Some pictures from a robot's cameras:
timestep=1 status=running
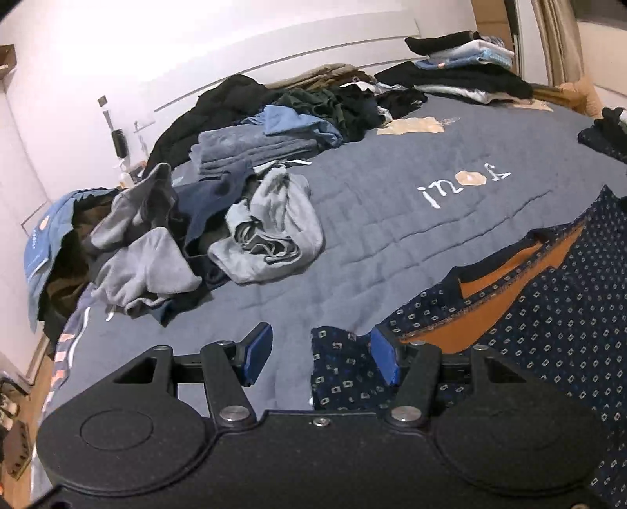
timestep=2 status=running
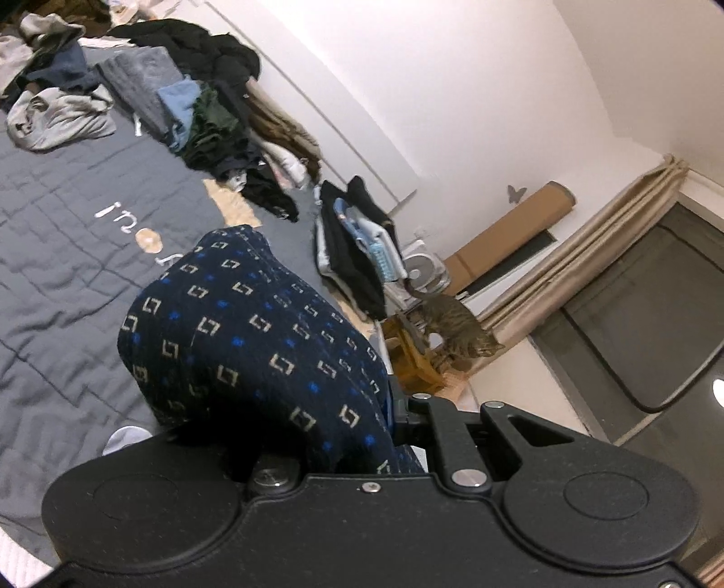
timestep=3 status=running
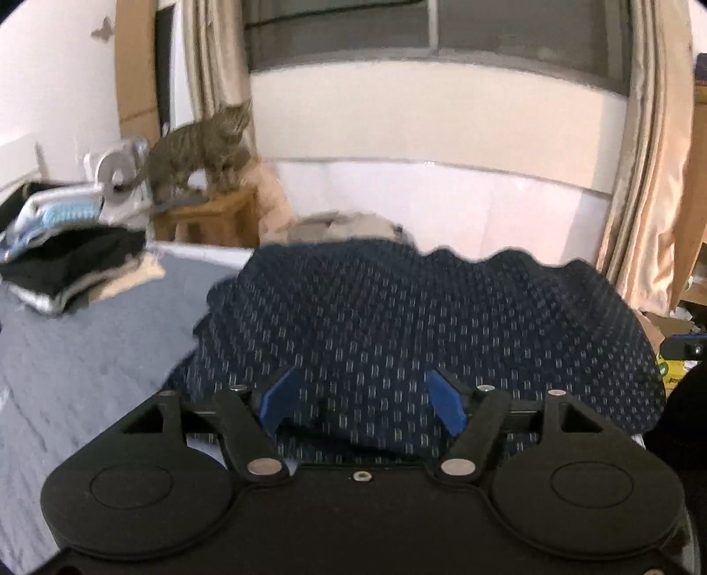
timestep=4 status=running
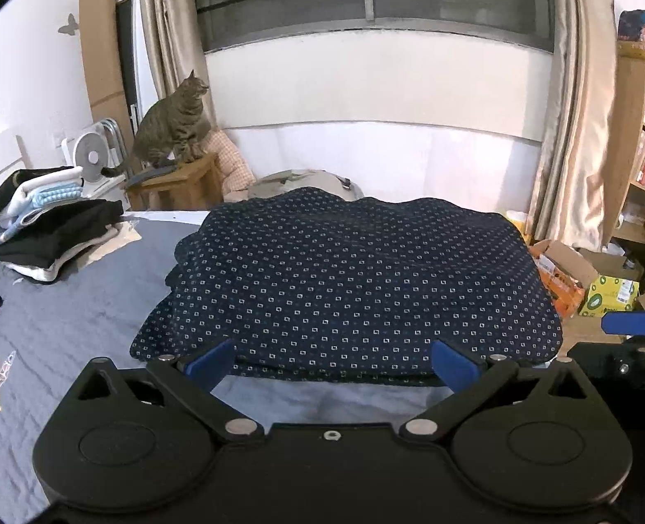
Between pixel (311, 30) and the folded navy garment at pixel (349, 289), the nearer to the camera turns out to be the folded navy garment at pixel (349, 289).
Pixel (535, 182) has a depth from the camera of 99.5 cm.
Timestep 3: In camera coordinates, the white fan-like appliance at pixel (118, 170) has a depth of 111.5 cm.
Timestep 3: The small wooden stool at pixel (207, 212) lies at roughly 92.4 cm from the camera.
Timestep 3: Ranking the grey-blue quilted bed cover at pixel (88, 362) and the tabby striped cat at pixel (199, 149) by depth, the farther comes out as the tabby striped cat.
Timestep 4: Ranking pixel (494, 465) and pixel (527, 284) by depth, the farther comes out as pixel (527, 284).
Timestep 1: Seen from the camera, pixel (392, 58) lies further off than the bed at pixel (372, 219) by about 104.7 cm.
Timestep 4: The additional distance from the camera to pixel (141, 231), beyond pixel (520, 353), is 38.6 cm.
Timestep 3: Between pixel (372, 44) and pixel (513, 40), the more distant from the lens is pixel (372, 44).
